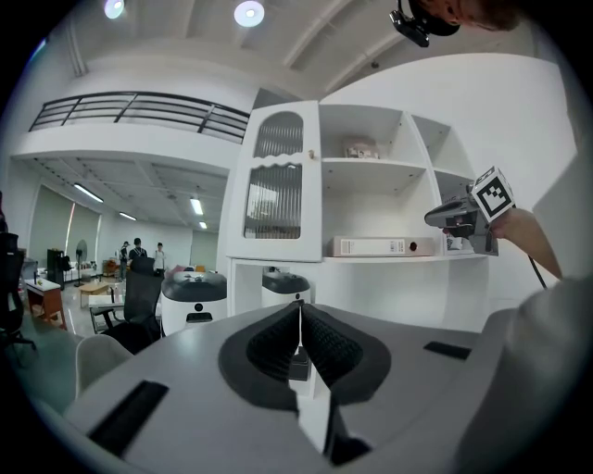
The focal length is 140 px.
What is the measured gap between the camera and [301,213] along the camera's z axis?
1.273 feet

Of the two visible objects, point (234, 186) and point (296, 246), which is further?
point (234, 186)

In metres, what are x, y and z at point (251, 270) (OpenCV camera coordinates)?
(-0.178, 0.137, 0.516)

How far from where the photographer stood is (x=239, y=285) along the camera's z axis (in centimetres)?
42.9

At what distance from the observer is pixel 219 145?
1577 millimetres

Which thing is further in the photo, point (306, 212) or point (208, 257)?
point (208, 257)

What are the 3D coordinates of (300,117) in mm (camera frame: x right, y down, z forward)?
(11, -457, 444)

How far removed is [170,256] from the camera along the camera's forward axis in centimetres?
400.2

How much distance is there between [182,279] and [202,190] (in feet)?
8.352

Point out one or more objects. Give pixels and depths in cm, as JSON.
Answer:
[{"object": "shelf", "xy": [371, 259], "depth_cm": 35.1}]

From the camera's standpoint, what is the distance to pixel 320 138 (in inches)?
16.29

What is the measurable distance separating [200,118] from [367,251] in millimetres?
2892

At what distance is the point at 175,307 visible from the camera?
2.062 feet

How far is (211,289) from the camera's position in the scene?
2.638 feet

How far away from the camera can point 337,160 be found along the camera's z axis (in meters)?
0.411

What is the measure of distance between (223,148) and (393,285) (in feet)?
7.800

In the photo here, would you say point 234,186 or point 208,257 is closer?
point 234,186

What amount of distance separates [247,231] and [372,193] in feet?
1.839
